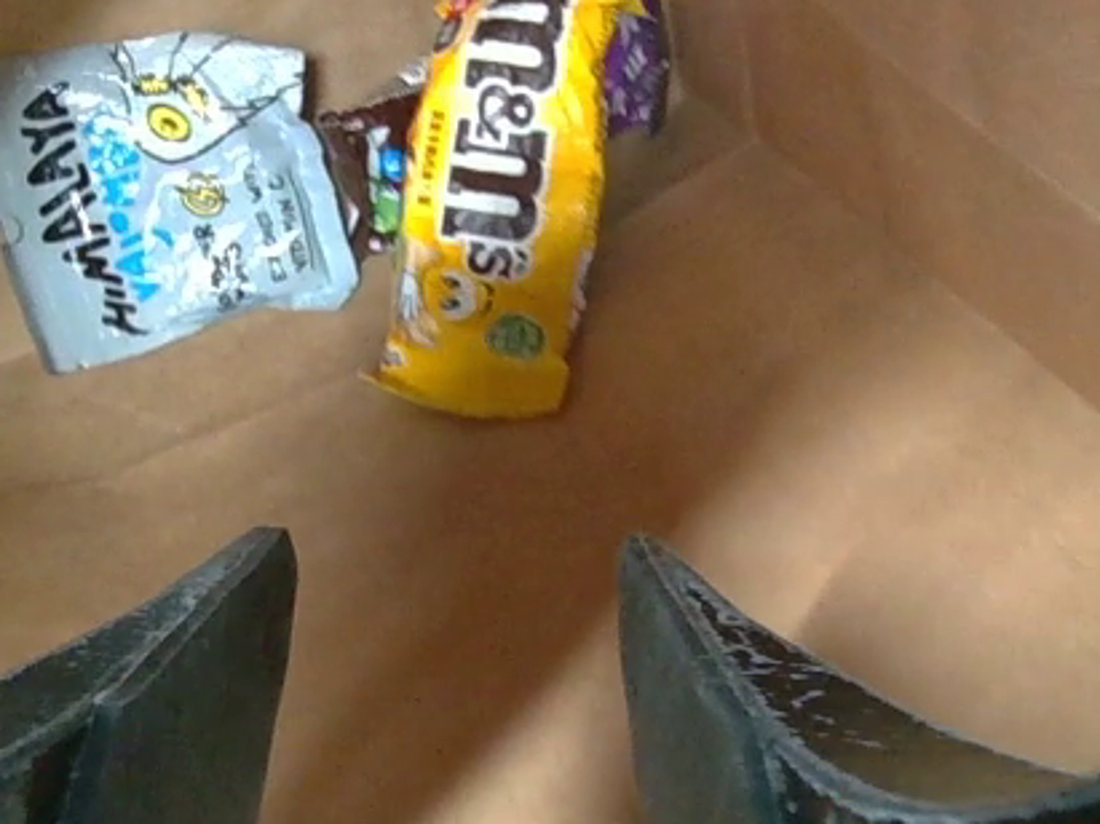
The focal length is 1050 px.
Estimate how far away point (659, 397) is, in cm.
25.7
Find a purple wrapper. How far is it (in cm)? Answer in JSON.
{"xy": [635, 49], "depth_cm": 29.7}
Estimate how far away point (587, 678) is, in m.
0.21
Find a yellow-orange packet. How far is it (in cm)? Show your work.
Location: (493, 215)
Opposite edges: (408, 173), (599, 215)
Span in pixels = sqrt((599 - 408)^2 + (215 - 173)^2) = 196 px
True span ≈ 5.2 cm
Distance from the camera = focal length * true span / span in pixels = 1050 * 5.2 / 196 = 27.9 cm
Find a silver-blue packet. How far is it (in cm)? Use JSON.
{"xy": [151, 201], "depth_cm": 29.9}
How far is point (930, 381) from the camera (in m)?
0.22
